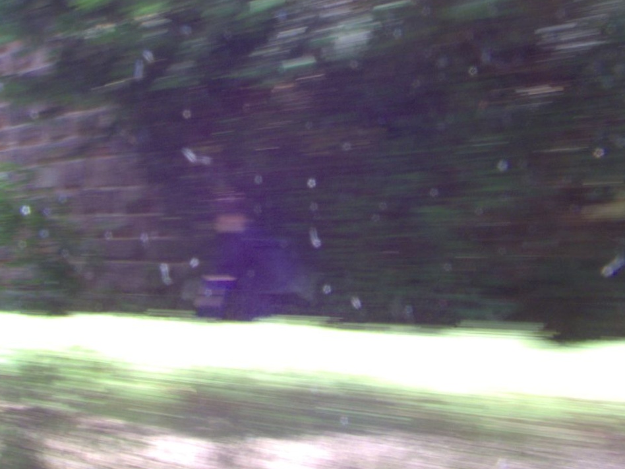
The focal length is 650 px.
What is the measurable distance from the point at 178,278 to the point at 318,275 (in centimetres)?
426

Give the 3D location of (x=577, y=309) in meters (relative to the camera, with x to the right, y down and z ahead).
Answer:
(2.84, 0.79, 7.25)

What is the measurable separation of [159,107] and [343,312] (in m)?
2.74

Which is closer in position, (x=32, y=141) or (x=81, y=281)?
(x=81, y=281)

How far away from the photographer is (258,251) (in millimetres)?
5142

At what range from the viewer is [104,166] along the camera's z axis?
10.5 meters

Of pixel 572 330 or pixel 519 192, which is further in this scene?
pixel 572 330

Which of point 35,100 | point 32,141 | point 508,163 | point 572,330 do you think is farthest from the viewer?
point 32,141

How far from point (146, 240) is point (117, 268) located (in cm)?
74

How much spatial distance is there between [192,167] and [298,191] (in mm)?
2702

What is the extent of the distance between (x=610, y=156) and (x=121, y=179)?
745 cm

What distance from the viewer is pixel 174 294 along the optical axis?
982 centimetres

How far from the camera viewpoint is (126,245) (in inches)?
402

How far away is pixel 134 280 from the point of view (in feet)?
33.4

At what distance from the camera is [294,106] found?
6227 millimetres

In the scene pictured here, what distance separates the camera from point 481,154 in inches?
218

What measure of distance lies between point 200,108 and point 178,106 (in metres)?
0.33

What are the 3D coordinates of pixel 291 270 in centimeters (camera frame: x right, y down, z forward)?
(-18, 27, 509)

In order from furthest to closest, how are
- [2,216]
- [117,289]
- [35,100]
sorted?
[117,289] → [2,216] → [35,100]

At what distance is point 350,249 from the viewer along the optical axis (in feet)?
19.6

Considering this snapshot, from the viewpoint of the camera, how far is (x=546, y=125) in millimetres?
5445

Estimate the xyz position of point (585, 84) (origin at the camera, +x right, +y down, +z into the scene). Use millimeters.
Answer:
(2121, -1125, 5322)

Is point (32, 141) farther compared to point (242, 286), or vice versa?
point (32, 141)
